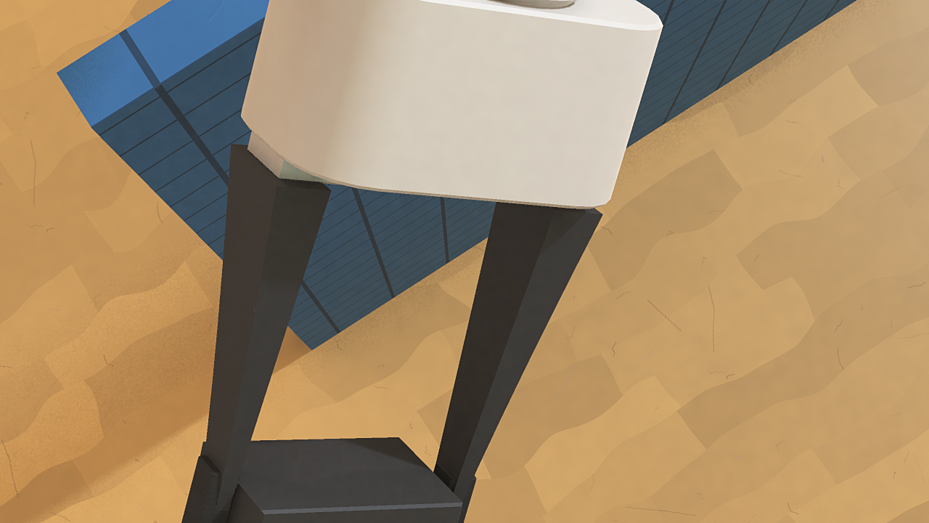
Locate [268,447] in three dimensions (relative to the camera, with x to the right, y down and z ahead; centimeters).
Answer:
(-5.4, 5.1, 70.6)

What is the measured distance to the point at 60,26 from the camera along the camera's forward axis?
185.0cm

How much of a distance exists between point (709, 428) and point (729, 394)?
0.093 ft

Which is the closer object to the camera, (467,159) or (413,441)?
(467,159)

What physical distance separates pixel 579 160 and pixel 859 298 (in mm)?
1199

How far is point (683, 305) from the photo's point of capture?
6.001ft

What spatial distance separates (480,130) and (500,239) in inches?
2.70

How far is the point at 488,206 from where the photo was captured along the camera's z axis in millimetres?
1644

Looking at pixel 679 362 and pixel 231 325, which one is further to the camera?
pixel 679 362

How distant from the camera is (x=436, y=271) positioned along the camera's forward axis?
1.832m

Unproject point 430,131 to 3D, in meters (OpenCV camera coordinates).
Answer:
(-0.008, -0.032, 0.633)

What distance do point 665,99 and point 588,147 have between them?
103.7 cm

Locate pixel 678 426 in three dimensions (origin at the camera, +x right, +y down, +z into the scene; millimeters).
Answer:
(153, 118, 1821)

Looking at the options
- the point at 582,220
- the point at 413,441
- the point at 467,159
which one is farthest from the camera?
the point at 413,441

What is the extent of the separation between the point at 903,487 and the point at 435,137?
4.065ft

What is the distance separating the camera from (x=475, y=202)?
1572 mm

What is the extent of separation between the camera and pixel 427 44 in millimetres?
623

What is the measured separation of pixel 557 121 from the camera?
0.651m

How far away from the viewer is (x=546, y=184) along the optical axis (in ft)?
2.156

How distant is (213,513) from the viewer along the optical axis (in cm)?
68.0

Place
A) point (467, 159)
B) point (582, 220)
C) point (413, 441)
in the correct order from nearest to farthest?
point (467, 159) < point (582, 220) < point (413, 441)

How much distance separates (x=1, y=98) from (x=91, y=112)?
1108 mm

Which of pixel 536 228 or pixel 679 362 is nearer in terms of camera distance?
pixel 536 228
